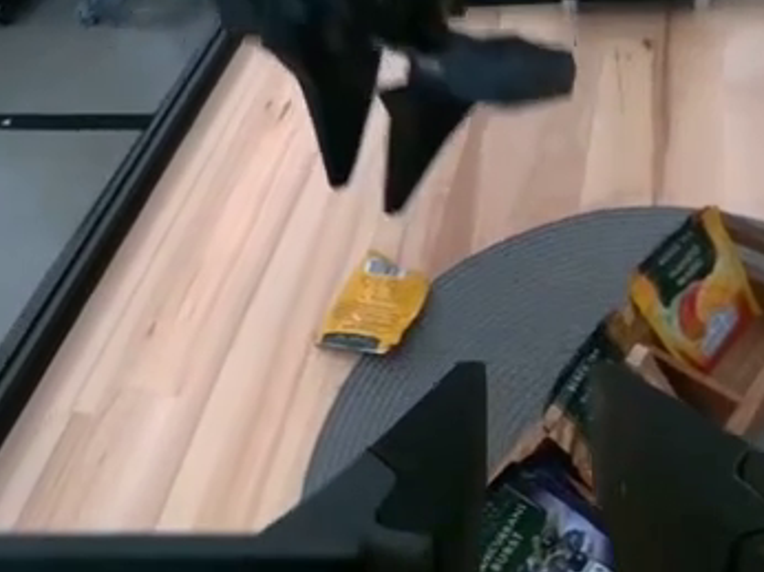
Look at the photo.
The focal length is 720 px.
<question>How far must the jaws travel forward to reach the level of the packet at (x=372, y=314)? Give it in mm.</question>
<answer>Approx. 311 millimeters</answer>
<question>gripper has to go right for the packet at (x=372, y=314)? True or false?</question>
<answer>False</answer>
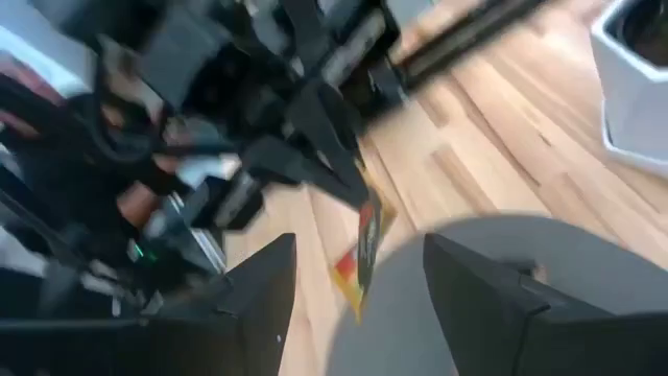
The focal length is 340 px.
<question>How far must the jaws travel forward to reach the level of the white pot at (x=634, y=81)? Give it in mm.</question>
<answer>Approx. 173 millimeters</answer>
<question>gripper has to go right for the white pot at (x=634, y=81)? True or false?</question>
<answer>True</answer>
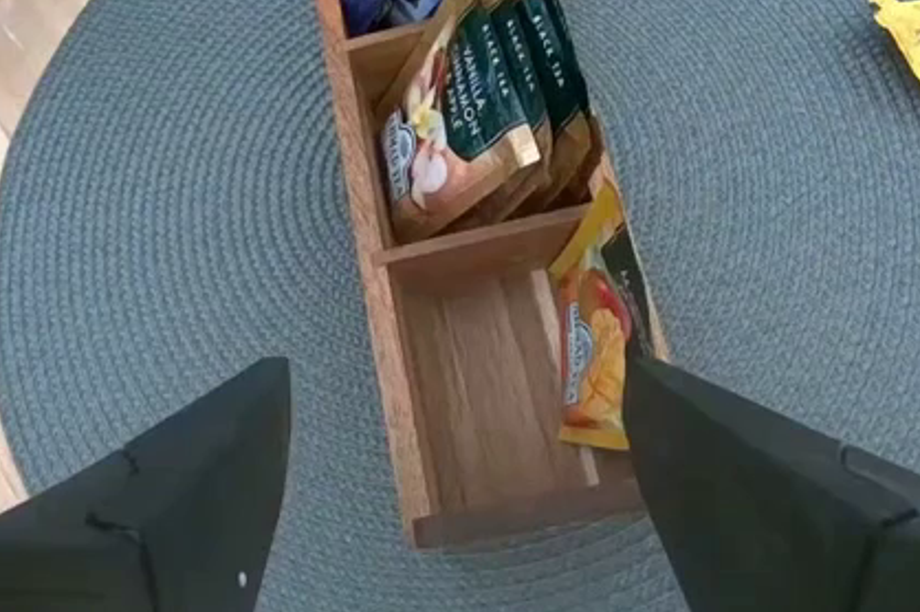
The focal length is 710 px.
<question>How far must the jaws travel forward to reach the level of the wooden tray at (x=494, y=481)? Give it in mm.</question>
<answer>Approx. 93 millimeters</answer>
<question>gripper has to go right for the orange tea packet at (x=595, y=271)? True or false?</question>
<answer>True</answer>
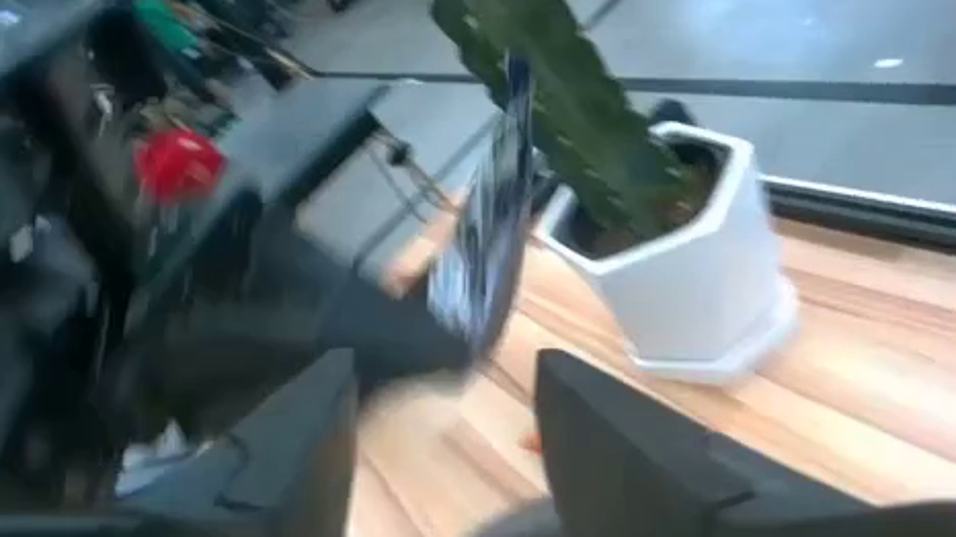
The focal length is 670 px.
<question>How far must the jaws travel forward to reach the level of the white pot at (x=696, y=292)? Give it in mm.</question>
<answer>Approx. 289 millimeters</answer>
<question>gripper has to go right for the white pot at (x=696, y=292)? True or false?</question>
<answer>True</answer>
